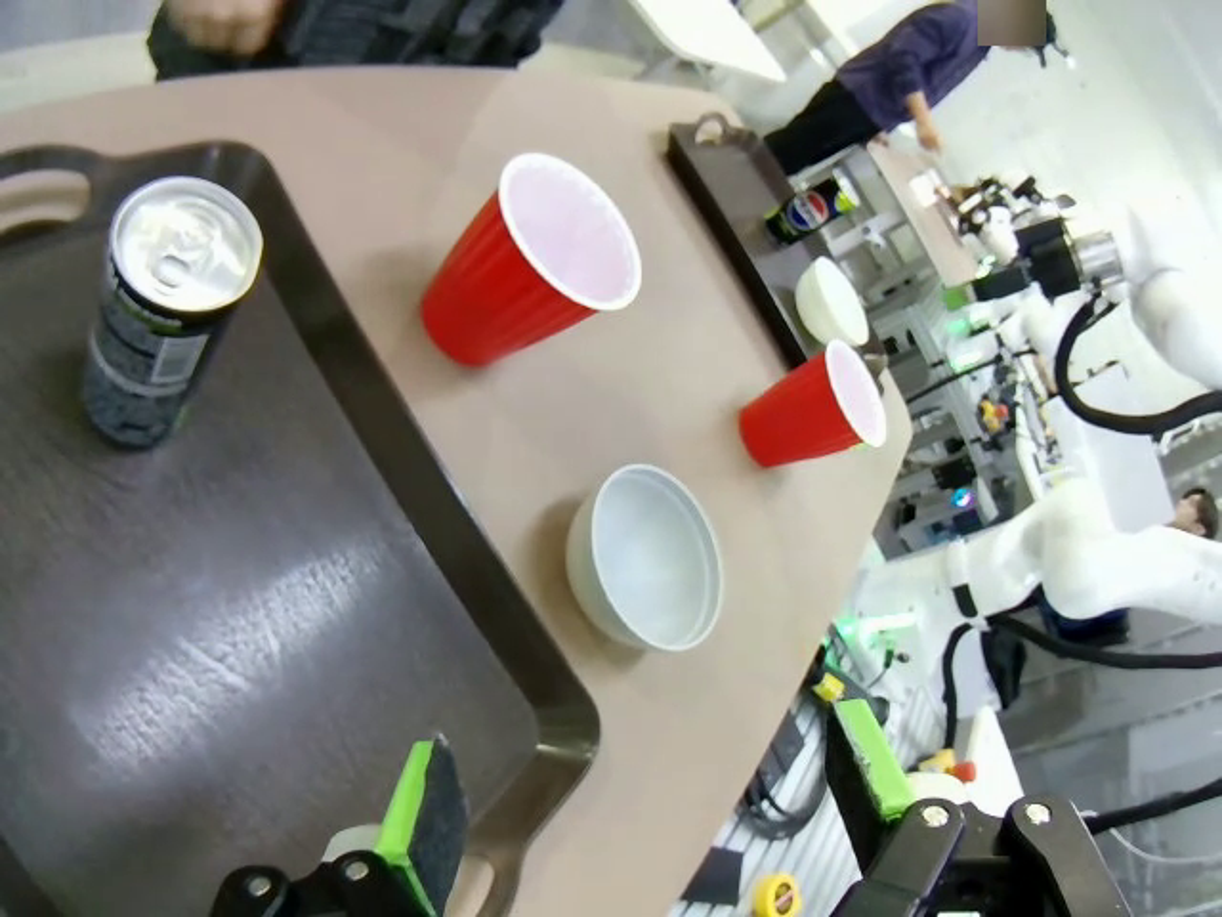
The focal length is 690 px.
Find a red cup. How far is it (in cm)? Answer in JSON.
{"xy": [478, 310], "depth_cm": 35.8}
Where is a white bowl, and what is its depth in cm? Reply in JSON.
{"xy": [642, 558], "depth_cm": 45.6}
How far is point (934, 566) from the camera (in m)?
0.884
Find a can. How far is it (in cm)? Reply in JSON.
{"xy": [184, 247], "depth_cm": 17.4}
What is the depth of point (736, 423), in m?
0.610
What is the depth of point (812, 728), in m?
0.794
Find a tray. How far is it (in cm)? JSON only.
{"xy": [256, 602], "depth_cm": 26.4}
